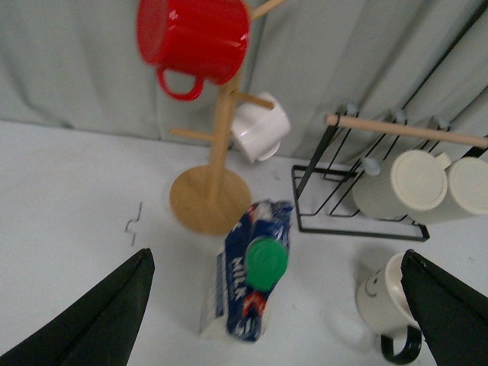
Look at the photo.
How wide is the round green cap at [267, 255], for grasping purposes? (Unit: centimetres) 3.0 cm
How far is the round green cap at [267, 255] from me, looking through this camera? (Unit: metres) 0.214 m
